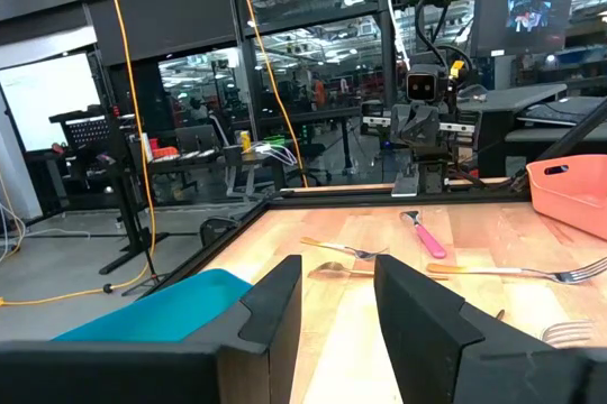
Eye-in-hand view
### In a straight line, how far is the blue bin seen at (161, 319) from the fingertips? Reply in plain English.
Measured at the fingertips, my distance to the blue bin seen at (161, 319) is 37.0 cm.

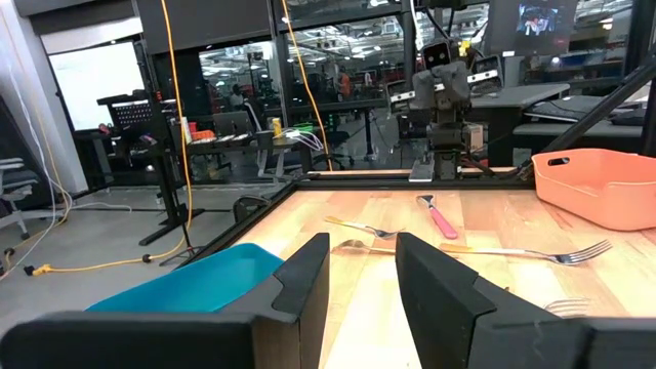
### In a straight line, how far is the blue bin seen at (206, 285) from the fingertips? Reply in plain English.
Measured at the fingertips, my distance to the blue bin seen at (206, 285) is 37.2 cm.

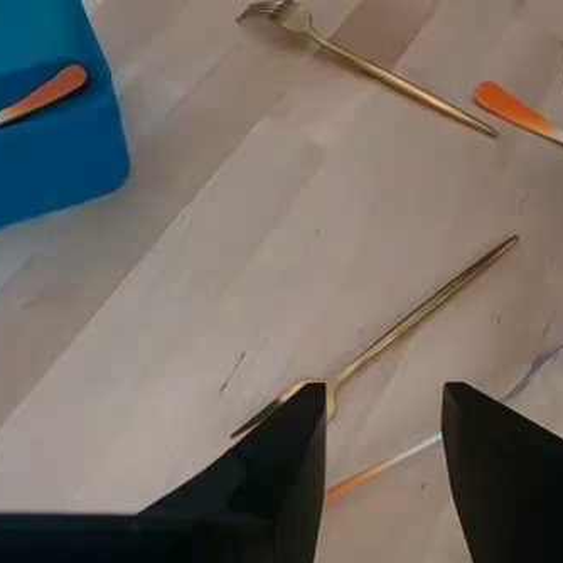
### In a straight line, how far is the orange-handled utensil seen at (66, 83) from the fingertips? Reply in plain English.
Measured at the fingertips, my distance to the orange-handled utensil seen at (66, 83) is 30.6 cm.

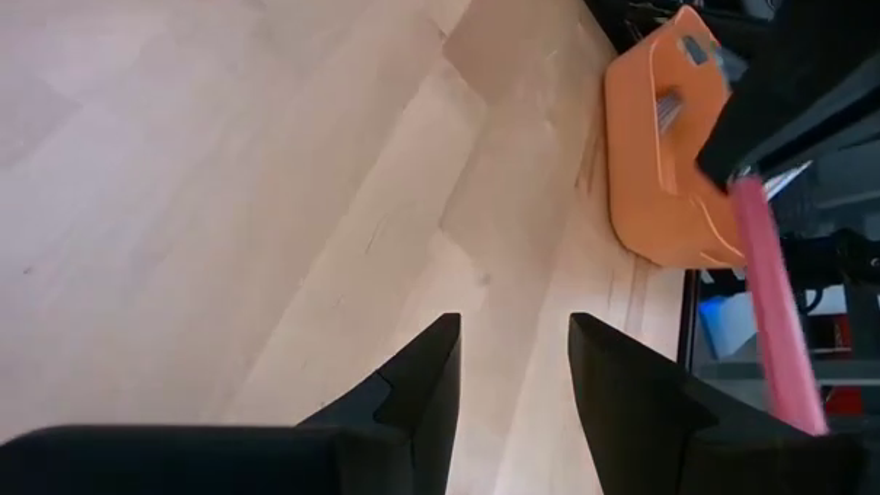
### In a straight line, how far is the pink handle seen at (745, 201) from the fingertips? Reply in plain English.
Measured at the fingertips, my distance to the pink handle seen at (745, 201) is 12.1 cm.

